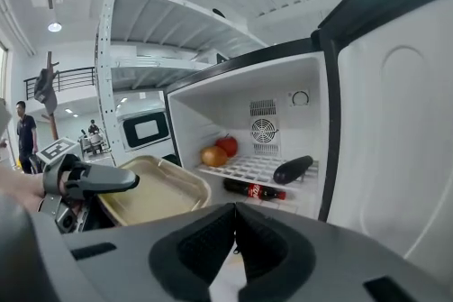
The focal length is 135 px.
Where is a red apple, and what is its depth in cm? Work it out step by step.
Position in the image: (228, 145)
Endpoints: (221, 138), (237, 152)
Size in the image = √((237 - 221)² + (152 - 138)²) = 21 px
Physical size ≈ 7.5 cm
Distance = focal length × physical size / size in the image = 135 × 7.5 / 21 = 48.2 cm
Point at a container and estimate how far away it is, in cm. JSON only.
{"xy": [159, 188], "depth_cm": 18.1}
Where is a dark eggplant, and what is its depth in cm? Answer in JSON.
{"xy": [293, 170], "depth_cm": 27.4}
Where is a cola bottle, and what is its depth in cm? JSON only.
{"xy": [254, 190], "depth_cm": 45.8}
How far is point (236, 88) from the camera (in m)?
0.360
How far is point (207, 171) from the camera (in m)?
0.394
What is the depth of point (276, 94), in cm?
38.7
